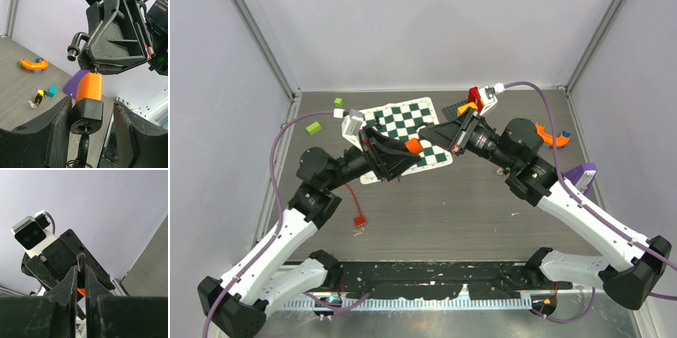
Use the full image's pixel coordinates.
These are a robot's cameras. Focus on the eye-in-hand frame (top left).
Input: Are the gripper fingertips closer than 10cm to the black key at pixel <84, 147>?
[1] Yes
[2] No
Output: 1
